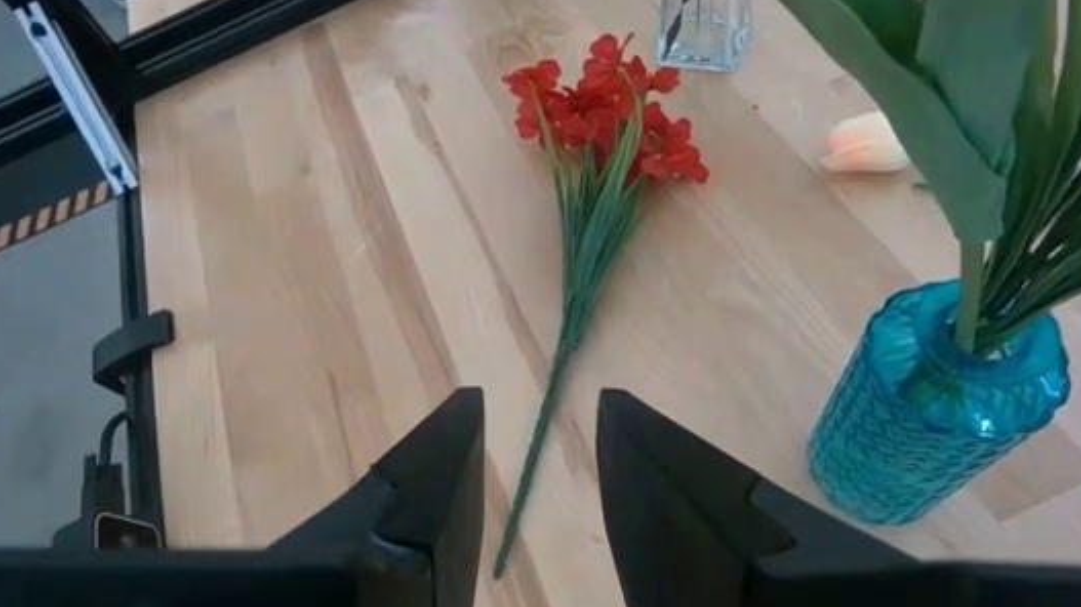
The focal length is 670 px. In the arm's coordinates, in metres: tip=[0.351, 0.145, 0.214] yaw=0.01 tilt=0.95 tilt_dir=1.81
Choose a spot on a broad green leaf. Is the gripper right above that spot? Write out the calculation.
Broad green leaf: pixel (987, 3)
Spot straight below the gripper: (666, 594)
Error right in the picture ≈ 0.074 m
Error up in the picture ≈ 0.047 m
Picture right, in the arm's axes = (cos(yaw), sin(yaw)) = (cos(0.01), sin(0.01)) = (1.000, 0.010)
Picture up, in the arm's axes = (-sin(yaw), cos(yaw)) = (-0.010, 1.000)
Move = error right × picture right + error up × picture up = 0.074 × (1.000, 0.010) + 0.047 × (-0.010, 1.000) = (0.074, 0.048) m
New position = tip + move = (0.351, 0.145) + (0.074, 0.048) = (0.425, 0.193) m
Length of the move = √(0.074² + 0.048²) = 0.088 m
Lined up (within 0.02 m)? 0.088 ≥ 0.02, so no
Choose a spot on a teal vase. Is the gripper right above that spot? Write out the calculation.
Teal vase: pixel (934, 409)
Spot straight below the gripper: (666, 594)
Error right in the picture ≈ 0.092 m
Error up in the picture ≈ 0.033 m
Picture right, in the arm's axes = (cos(yaw), sin(yaw)) = (cos(0.01), sin(0.01)) = (1.000, 0.010)
Picture up, in the arm's axes = (-sin(yaw), cos(yaw)) = (-0.010, 1.000)
Move = error right × picture right + error up × picture up = 0.092 × (1.000, 0.010) + 0.033 × (-0.010, 1.000) = (0.092, 0.034) m
New position = tip + move = (0.351, 0.145) + (0.092, 0.034) = (0.443, 0.179) m
Length of the move = √(0.092² + 0.034²) = 0.098 m
Lined up (within 0.02 m)? 0.098 ≥ 0.02, so no
